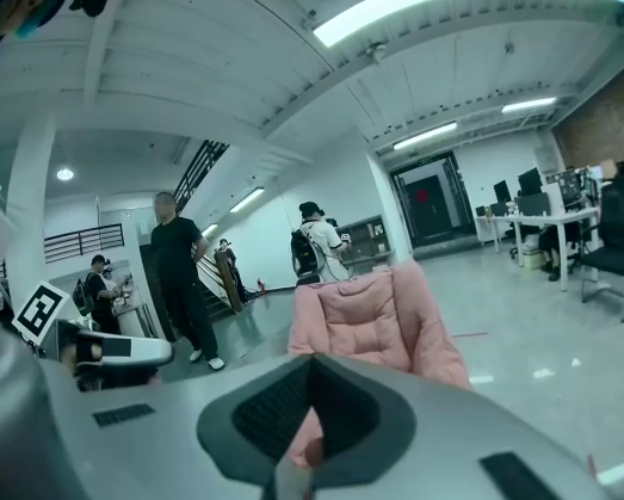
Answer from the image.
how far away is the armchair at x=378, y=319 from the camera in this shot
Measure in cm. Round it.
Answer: 75cm.
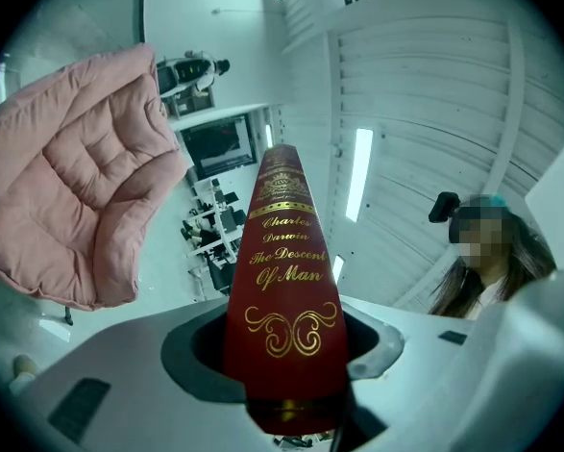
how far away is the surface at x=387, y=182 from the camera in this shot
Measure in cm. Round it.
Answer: 158cm.
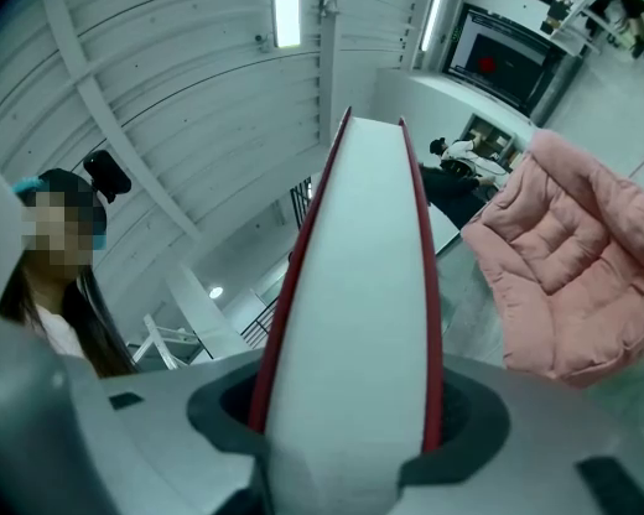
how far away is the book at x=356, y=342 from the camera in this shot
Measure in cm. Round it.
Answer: 7cm.
